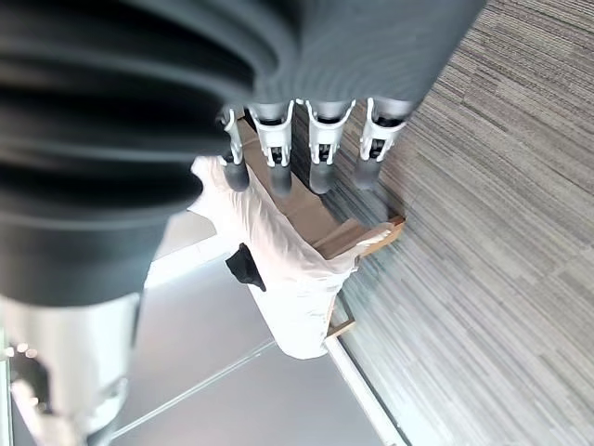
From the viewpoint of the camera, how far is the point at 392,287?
4.640 feet

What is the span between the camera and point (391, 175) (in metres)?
1.057

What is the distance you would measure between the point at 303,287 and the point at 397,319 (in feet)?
2.468

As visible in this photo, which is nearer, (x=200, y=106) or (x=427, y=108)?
(x=200, y=106)

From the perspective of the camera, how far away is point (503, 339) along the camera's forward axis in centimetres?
92.6

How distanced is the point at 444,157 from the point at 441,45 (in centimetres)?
87.7

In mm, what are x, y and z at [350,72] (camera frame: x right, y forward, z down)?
(18, 79, -45)

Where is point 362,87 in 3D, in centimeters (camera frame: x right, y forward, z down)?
(2.3, 8.5, -4.4)

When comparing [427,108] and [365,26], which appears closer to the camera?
[365,26]

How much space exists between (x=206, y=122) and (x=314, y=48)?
3.2 centimetres

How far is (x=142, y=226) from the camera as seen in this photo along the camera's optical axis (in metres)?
0.068

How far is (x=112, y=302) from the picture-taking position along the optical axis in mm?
74

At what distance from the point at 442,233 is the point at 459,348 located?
51.2cm

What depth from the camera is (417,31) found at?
69 mm

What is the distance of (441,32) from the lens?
70 mm

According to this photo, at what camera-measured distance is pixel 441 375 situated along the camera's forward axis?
1.362 meters

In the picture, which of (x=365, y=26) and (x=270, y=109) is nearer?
(x=365, y=26)
